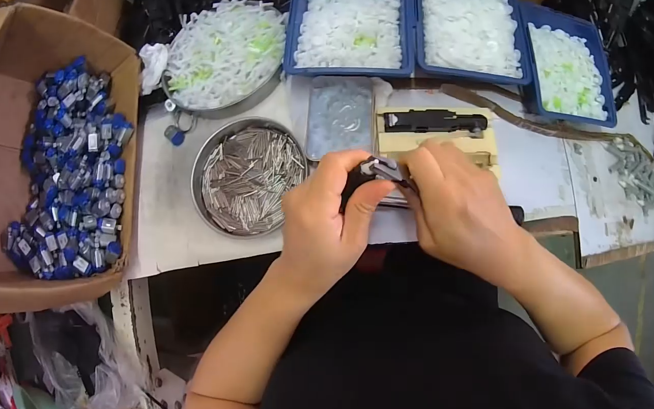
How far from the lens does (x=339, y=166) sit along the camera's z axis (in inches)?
8.09

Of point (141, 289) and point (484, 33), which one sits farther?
point (141, 289)

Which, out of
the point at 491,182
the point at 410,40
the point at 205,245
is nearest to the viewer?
the point at 491,182

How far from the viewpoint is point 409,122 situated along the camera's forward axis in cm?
32.4

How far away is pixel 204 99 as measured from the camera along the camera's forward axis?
36.7 centimetres

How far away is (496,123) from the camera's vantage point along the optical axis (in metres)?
0.34

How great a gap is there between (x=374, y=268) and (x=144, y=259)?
726 mm

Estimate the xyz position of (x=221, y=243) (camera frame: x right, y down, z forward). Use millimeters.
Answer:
(-123, 45, 351)

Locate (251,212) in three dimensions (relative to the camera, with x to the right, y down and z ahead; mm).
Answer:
(-86, 9, 347)

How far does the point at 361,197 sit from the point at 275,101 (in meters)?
0.22

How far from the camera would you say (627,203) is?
0.984 feet

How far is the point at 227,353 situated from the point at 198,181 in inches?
7.92

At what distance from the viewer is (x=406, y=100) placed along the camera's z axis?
1.152 ft

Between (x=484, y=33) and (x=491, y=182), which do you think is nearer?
(x=491, y=182)

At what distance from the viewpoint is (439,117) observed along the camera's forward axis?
0.32m

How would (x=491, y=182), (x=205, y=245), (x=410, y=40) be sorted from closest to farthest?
(x=491, y=182), (x=410, y=40), (x=205, y=245)

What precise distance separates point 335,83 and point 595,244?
15.77 inches

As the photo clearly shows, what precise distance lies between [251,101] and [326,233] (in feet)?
0.78

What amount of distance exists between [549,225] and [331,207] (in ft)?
0.95

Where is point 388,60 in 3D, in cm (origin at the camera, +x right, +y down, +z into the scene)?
(6.7, -16.4, 32.5)

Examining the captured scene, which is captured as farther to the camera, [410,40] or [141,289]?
[141,289]

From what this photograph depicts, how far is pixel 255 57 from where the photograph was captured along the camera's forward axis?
13.73 inches

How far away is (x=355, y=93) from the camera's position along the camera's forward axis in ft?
1.19
